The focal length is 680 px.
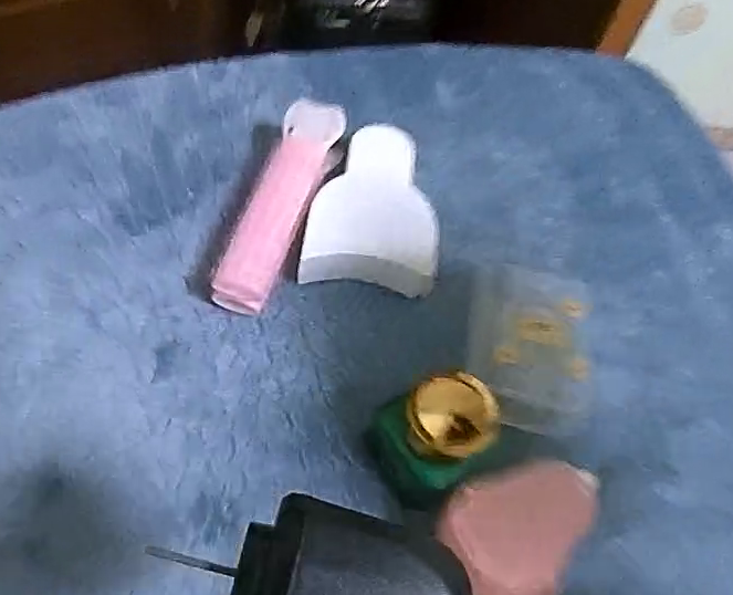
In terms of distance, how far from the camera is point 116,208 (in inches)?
11.12

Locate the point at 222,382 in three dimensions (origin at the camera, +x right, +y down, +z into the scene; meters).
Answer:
(-0.053, 0.031, 0.247)

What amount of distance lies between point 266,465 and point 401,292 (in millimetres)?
91

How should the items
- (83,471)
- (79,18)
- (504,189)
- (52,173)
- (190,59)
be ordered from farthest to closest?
(190,59) > (79,18) > (504,189) > (52,173) > (83,471)

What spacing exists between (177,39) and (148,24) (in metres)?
0.067

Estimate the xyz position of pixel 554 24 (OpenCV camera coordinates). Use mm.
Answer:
(222, -337, 753)

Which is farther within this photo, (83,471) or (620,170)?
(620,170)

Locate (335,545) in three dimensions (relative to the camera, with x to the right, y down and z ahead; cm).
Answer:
(-0.4, 3.4, 9.0)

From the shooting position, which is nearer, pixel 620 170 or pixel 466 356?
pixel 466 356

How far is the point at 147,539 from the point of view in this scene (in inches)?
8.36

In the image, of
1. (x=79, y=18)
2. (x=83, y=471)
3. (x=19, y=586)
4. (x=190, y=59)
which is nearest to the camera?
(x=19, y=586)

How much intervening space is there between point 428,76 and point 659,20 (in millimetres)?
496

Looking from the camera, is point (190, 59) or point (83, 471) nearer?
point (83, 471)

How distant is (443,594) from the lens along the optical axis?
0.090 m

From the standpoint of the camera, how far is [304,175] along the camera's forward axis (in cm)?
27.9

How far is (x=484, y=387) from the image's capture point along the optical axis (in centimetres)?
22.0

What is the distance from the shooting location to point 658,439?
0.873ft

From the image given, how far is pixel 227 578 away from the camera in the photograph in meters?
0.208

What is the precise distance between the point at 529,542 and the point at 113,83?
28.9 centimetres

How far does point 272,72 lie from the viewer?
341 mm

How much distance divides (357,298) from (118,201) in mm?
113

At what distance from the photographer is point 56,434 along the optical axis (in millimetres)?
226

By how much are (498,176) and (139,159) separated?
16.7cm
